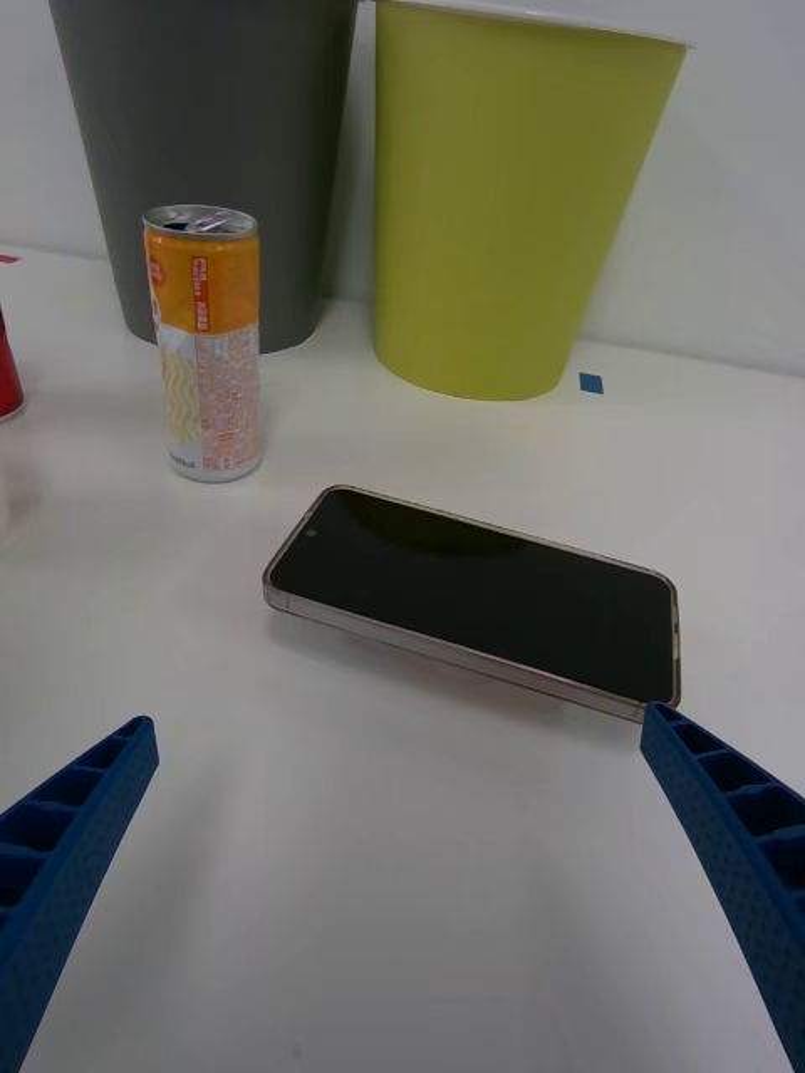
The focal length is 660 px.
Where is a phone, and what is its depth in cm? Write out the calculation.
Pixel: (566, 624)
Opposite edges: (290, 536), (679, 657)
Span in pixels = sqrt((679 - 290)^2 + (657 - 536)^2) = 407 px
Actual span: about 16.2 cm
Distance = focal length * actual span / span in pixels = 660 * 16.2 / 407 = 26.3 cm
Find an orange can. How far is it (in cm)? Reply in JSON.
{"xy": [205, 277], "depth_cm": 29.7}
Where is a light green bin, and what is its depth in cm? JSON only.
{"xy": [502, 180], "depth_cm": 39.4}
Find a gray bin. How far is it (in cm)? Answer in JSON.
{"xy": [260, 109], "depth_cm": 39.8}
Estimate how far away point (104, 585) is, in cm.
29.7
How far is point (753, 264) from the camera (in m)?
0.570
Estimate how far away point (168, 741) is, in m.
0.239
